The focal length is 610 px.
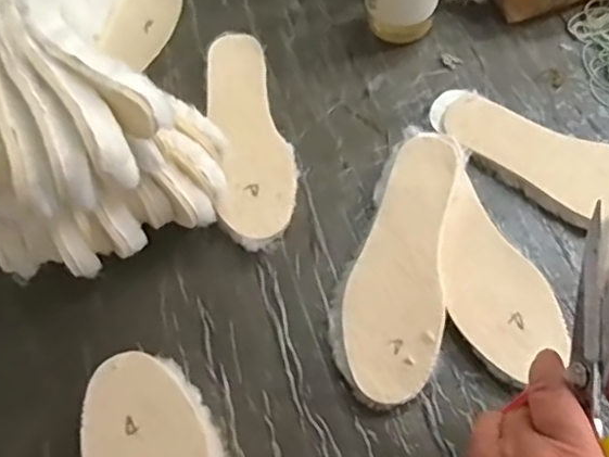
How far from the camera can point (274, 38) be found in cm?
71.9

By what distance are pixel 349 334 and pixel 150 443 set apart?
18.3 cm

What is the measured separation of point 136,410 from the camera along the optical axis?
0.50 m

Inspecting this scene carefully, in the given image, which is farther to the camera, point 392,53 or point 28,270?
point 392,53

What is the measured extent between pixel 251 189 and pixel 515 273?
0.878ft

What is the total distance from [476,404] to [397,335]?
0.09 meters

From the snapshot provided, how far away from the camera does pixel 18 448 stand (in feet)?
1.80

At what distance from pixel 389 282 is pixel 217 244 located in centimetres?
17.6

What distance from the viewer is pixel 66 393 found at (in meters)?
0.57

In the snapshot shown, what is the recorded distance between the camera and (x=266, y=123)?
64.8 cm

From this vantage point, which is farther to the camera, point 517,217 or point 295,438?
point 517,217

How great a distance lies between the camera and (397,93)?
0.68 metres

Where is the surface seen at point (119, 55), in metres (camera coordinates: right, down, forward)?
(-0.179, -0.169, 0.612)

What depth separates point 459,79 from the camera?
0.68 m

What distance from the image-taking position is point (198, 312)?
59.6 centimetres

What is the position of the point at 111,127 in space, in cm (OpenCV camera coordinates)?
(-13.2, -6.9, 43.0)

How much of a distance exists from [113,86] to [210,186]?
0.15 meters

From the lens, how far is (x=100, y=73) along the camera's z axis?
0.43 metres

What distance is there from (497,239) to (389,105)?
8.00 inches

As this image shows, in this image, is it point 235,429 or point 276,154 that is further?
point 276,154

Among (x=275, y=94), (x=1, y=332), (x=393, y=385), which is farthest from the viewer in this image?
(x=275, y=94)

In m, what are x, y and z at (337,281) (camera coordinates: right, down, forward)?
(0.032, 0.051, 0.590)

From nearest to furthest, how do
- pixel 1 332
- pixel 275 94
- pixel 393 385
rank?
pixel 393 385 → pixel 1 332 → pixel 275 94
